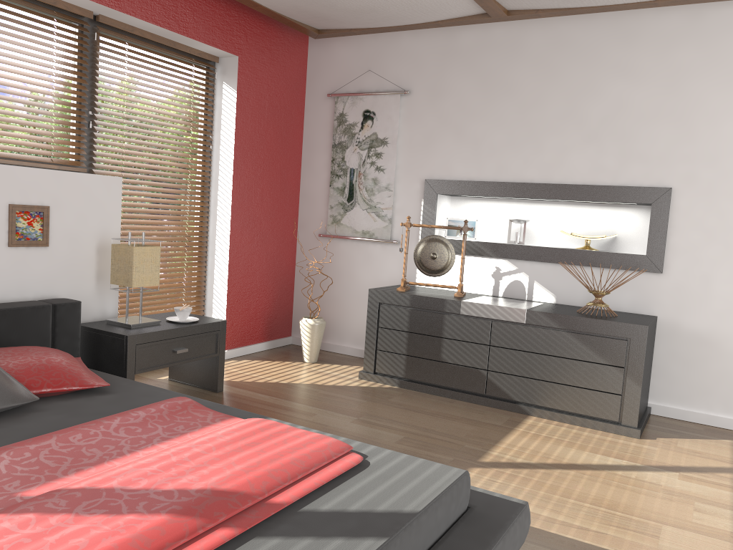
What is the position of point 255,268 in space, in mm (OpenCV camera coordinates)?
(-826, -50, 4713)

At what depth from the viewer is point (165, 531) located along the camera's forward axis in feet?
4.60

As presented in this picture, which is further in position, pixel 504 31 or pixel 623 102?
pixel 504 31

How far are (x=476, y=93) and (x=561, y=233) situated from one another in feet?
3.67

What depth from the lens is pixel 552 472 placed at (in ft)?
9.30

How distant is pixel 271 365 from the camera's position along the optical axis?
443 centimetres

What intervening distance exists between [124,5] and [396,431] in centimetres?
274

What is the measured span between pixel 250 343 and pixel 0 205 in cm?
217

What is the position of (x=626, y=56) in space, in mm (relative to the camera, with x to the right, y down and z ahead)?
(1580, -1324, 3855)

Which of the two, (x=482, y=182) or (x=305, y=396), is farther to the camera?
(x=482, y=182)

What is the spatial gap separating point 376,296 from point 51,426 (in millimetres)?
2347

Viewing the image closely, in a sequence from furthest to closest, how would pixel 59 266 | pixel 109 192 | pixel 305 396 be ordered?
pixel 305 396 > pixel 109 192 > pixel 59 266

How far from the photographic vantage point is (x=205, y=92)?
439 centimetres

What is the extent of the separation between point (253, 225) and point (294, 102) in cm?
104

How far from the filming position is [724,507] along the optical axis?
2.59 metres

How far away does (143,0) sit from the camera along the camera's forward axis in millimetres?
3607

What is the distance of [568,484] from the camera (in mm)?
2710

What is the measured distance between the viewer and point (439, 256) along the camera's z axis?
4.15 metres

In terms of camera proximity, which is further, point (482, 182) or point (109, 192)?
point (482, 182)

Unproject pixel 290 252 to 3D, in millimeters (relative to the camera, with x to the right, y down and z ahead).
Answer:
(-604, -180, 5078)

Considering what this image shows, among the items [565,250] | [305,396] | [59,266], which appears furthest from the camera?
[565,250]

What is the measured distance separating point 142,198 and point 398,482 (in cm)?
282

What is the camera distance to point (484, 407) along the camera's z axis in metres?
3.76
